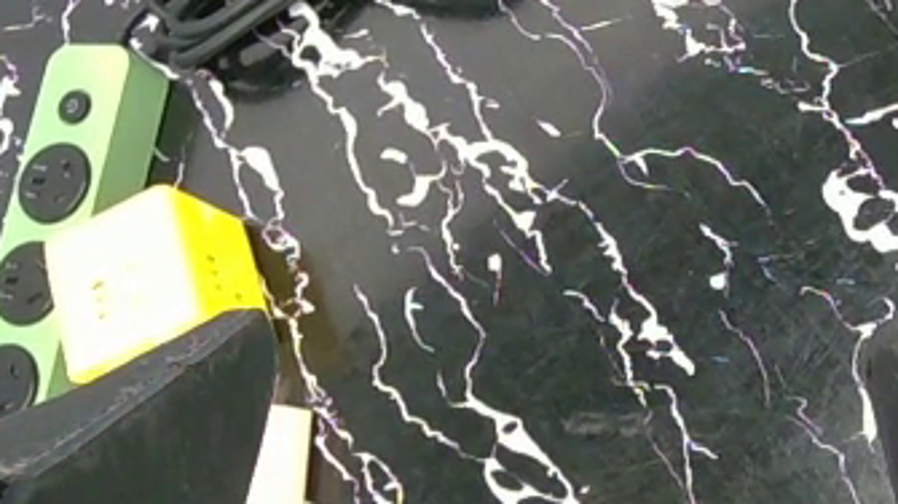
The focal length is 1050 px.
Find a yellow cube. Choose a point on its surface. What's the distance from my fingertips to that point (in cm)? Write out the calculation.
Where the fingertips would meet: at (572, 349), depth ≈ 14.9 cm
Yellow cube: at (162, 264), depth ≈ 39.2 cm
Forward = object depth − fingertip depth = 39.2 − 14.9 = 24.3 cm
Right of the fingertips ≈ -15.7 cm
Down from the fingertips ≈ 0.0 cm
Total distance = √(forward² + right² + down²) = √(24.3² + (-15.7)² + 0.0²) = 28.9 cm
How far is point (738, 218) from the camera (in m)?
0.40
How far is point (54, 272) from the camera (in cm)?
40.3
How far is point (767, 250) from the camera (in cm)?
39.3
